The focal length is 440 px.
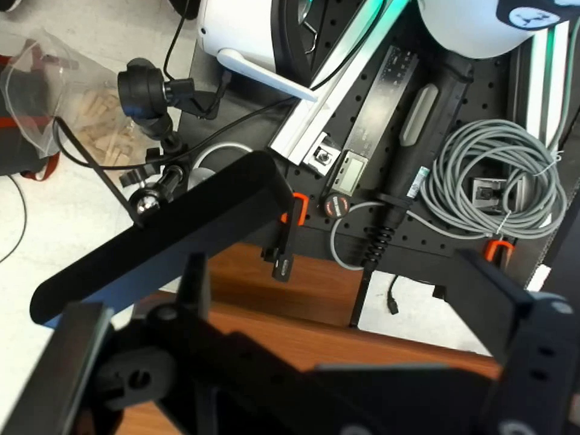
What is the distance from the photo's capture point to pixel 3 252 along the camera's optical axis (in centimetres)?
126.4

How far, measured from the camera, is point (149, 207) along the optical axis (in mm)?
276

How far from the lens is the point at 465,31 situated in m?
0.46

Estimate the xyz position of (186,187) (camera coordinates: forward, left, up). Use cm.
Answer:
(51.5, 12.2, 3.5)

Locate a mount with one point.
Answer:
(173, 179)

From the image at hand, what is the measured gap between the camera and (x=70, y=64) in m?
1.09

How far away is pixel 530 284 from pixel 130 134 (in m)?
1.01

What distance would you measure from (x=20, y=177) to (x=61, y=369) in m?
1.37

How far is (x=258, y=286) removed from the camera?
858mm

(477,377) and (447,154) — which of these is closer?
(477,377)

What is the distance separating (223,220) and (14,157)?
3.612ft

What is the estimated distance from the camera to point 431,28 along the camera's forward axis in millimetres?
480

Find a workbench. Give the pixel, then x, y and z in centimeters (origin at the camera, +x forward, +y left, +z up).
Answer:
(407, 235), at (56.9, -14.6, -2.2)

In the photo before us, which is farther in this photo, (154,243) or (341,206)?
(341,206)

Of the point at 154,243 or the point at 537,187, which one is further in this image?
the point at 537,187

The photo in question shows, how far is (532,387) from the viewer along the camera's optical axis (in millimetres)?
85

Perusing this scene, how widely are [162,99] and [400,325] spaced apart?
132.9cm

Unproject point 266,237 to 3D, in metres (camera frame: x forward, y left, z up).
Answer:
(0.553, 0.030, -0.025)

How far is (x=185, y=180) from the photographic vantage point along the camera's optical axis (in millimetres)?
506
